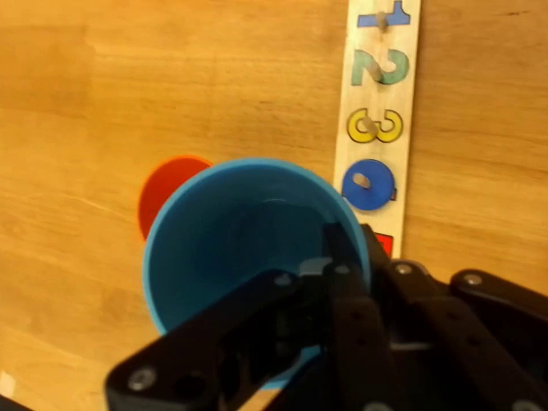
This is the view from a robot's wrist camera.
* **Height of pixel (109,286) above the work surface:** 0.0 centimeters
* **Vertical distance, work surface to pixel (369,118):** 1.5 centimeters
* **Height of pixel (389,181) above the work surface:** 1.8 centimeters
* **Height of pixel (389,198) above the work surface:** 1.6 centimeters
